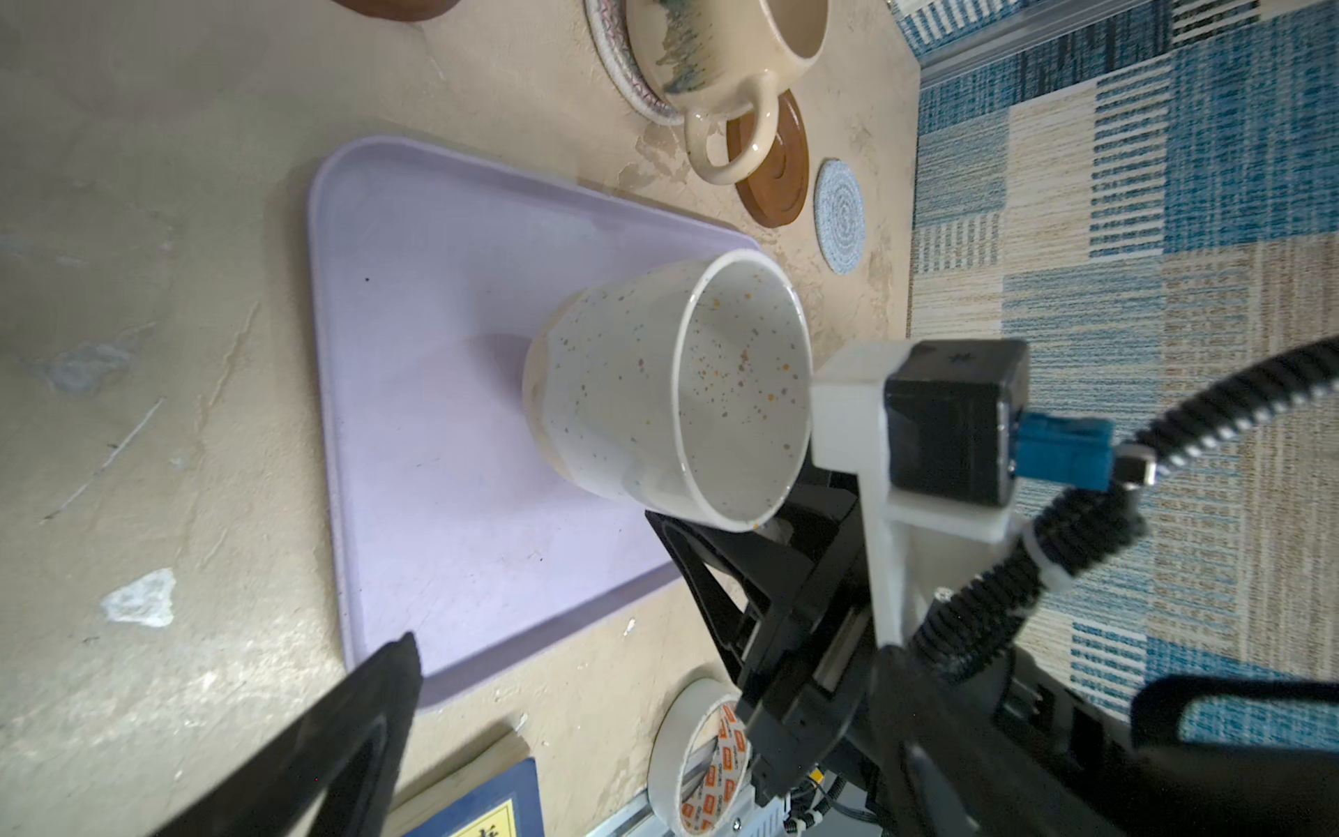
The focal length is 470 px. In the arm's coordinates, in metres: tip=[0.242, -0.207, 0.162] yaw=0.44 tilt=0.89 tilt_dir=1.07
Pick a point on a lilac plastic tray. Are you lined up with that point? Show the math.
Lilac plastic tray: at (434, 508)
Spot straight below the gripper: (392, 537)
Offset right in the picture ≈ 0.016 m
Offset up in the picture ≈ 0.009 m
Picture right, in the arm's axes = (cos(yaw), sin(yaw)) = (cos(0.44), sin(0.44)) = (0.905, 0.426)
Picture up, in the arm's axes = (-sin(yaw), cos(yaw)) = (-0.426, 0.905)
Move = offset right × picture right + offset up × picture up = 0.016 × (0.905, 0.426) + 0.009 × (-0.426, 0.905) = (0.011, 0.015) m
Goal = tip + move = (0.242, -0.207) + (0.011, 0.015) = (0.253, -0.192) m
Length of the move = √(0.011² + 0.015²) = 0.019 m
Lined up (within 0.02 m)? 0.019 < 0.02, so yes
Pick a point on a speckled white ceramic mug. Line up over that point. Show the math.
Speckled white ceramic mug: at (653, 391)
Spot straight below the gripper: (392, 537)
Offset right in the picture ≈ 0.036 m
Offset up in the picture ≈ 0.055 m
Picture right, in the arm's axes = (cos(yaw), sin(yaw)) = (cos(0.44), sin(0.44)) = (0.905, 0.426)
Picture up, in the arm's axes = (-sin(yaw), cos(yaw)) = (-0.426, 0.905)
Move = offset right × picture right + offset up × picture up = 0.036 × (0.905, 0.426) + 0.055 × (-0.426, 0.905) = (0.009, 0.065) m
Goal = tip + move = (0.242, -0.207) + (0.009, 0.065) = (0.251, -0.142) m
Length of the move = √(0.009² + 0.065²) = 0.066 m
Lined up already (within 0.02 m)? 0.066 ≥ 0.02, so no
